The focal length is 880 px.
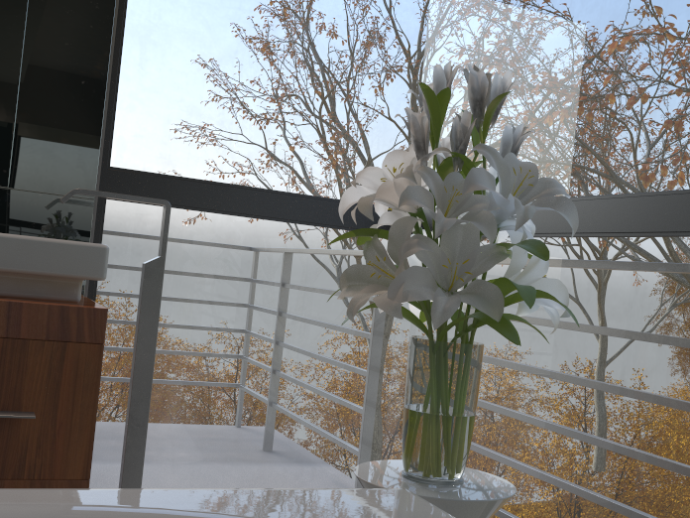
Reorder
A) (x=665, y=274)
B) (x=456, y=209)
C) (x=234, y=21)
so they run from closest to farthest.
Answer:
1. (x=456, y=209)
2. (x=234, y=21)
3. (x=665, y=274)

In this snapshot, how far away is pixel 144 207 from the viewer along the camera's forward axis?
490 centimetres

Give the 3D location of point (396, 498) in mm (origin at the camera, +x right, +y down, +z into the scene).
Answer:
(79, 371, 1355)

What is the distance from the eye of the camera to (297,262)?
5371 millimetres

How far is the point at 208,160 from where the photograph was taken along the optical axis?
509 centimetres

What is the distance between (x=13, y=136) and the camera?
7.86ft

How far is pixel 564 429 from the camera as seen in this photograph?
589cm

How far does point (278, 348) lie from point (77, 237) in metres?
5.99

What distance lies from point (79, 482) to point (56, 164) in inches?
35.4

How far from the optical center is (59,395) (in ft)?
6.64

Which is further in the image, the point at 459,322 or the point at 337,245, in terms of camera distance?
the point at 337,245

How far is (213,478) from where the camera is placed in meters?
7.50

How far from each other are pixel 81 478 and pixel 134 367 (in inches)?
12.9

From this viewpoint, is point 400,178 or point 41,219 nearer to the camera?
point 400,178

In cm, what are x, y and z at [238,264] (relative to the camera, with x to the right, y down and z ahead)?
(-63, 3, 522)

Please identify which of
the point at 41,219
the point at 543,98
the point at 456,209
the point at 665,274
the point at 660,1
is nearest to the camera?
the point at 456,209

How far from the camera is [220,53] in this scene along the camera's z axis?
5.18 meters

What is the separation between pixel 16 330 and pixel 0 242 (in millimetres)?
208

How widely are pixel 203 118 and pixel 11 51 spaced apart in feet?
8.88

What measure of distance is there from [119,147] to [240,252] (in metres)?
0.90

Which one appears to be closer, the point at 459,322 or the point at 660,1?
the point at 459,322

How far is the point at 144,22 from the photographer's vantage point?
16.4 feet

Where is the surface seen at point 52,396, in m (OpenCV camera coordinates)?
(-0.67, 0.31, 2.02)
